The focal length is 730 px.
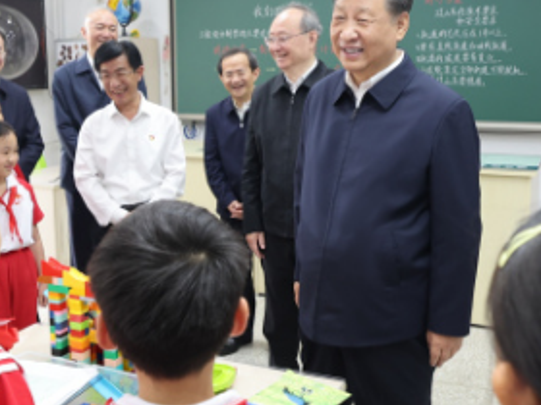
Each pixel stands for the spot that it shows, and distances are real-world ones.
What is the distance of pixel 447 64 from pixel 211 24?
1.77m

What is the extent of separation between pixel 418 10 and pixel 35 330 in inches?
138

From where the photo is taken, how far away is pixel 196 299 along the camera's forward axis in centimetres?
91

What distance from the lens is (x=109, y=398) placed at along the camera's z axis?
151 centimetres

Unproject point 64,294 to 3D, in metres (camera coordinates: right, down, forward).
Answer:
(-0.48, 0.21, 1.76)

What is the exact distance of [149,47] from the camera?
5.58 m

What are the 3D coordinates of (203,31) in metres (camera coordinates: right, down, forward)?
(-0.48, -1.26, 5.40)

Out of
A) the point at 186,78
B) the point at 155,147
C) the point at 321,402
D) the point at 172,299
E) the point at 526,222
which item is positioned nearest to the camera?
the point at 526,222

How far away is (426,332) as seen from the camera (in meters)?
1.69

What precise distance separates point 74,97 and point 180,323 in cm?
270

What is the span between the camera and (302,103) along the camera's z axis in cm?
260

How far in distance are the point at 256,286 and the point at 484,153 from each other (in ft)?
5.45

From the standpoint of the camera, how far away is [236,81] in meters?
3.15

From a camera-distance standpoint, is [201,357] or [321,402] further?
[321,402]

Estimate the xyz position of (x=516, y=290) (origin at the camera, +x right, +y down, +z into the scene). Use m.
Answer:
(0.19, 0.07, 0.54)

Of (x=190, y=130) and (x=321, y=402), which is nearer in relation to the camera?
(x=321, y=402)

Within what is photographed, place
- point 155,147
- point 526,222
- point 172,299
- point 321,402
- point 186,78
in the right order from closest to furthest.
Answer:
point 526,222 → point 172,299 → point 321,402 → point 155,147 → point 186,78

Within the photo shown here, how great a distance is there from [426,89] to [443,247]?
361 millimetres

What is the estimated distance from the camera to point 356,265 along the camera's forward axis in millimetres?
1647

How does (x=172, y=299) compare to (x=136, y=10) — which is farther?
(x=136, y=10)

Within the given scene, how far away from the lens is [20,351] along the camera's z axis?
5.96 feet

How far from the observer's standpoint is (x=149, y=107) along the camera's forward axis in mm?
3036

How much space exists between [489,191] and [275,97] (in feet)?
4.89
